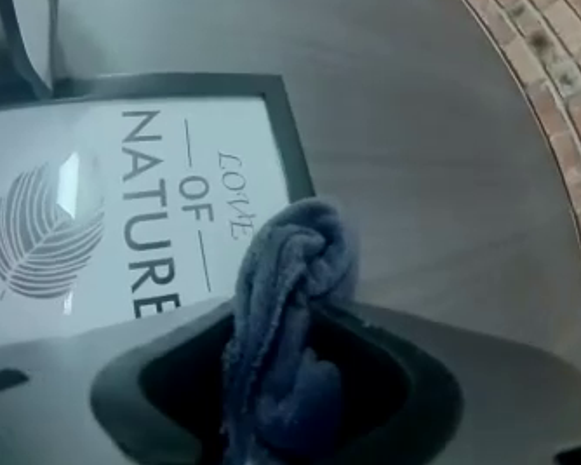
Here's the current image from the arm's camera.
Pixel x=138, y=277 sits 11 cm from the camera.
The straight-line distance between pixel x=275, y=56 and pixel x=322, y=93 is 5 cm.
Comparing pixel x=44, y=129 with pixel x=427, y=190, the nearer to the camera is pixel x=44, y=129.
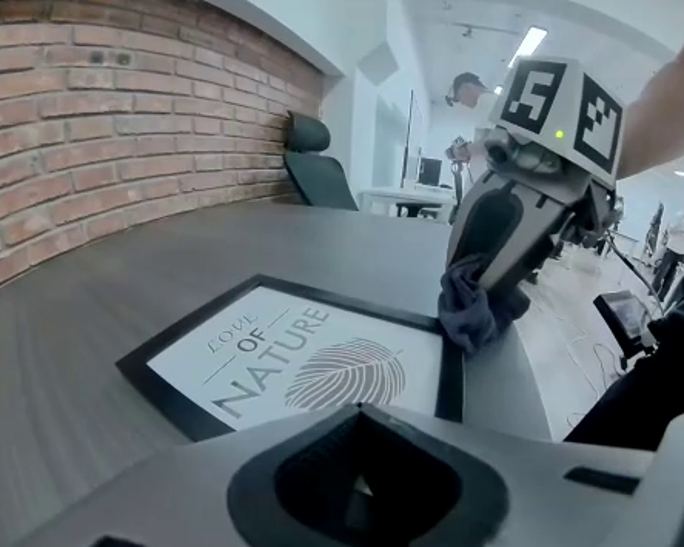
Pixel x=211, y=299 sits 21 cm from the camera.
The straight-line distance between pixel x=288, y=284 and pixel x=211, y=299 is 8 cm.
Comparing pixel x=555, y=379 with pixel x=399, y=157, the nearer to the camera is pixel x=555, y=379.
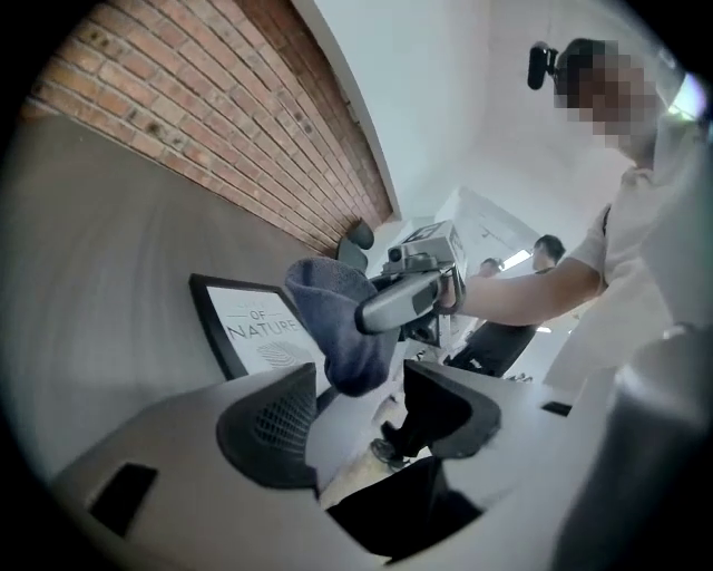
Pixel x=220, y=359 sits 11 cm from the camera.
The straight-line distance between pixel x=220, y=359 and pixel x=375, y=170 is 125 cm.
Comparing pixel x=472, y=142 with pixel x=204, y=251, the nearer to the camera is pixel x=204, y=251.
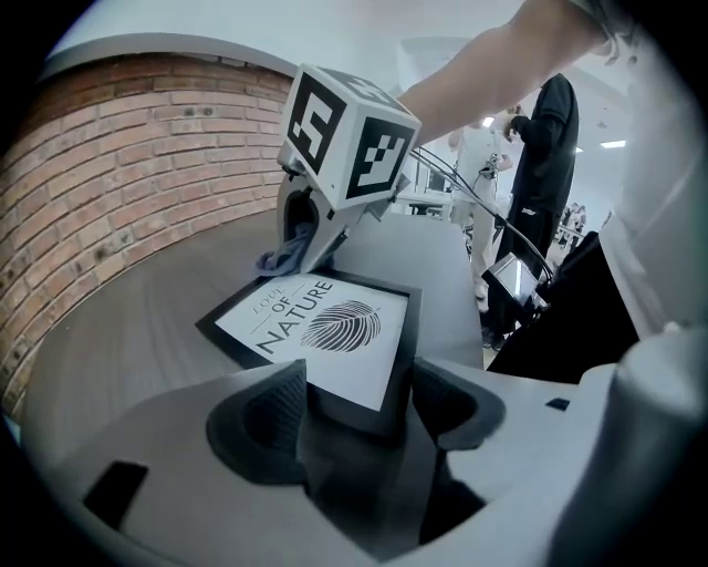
Pixel x=423, y=272 sits 25 cm from the camera.
The straight-line distance between pixel x=431, y=343 and pixel x=378, y=343 is 5 cm.
Comparing pixel x=455, y=311 with pixel x=378, y=343, the nearer to the camera is pixel x=378, y=343.
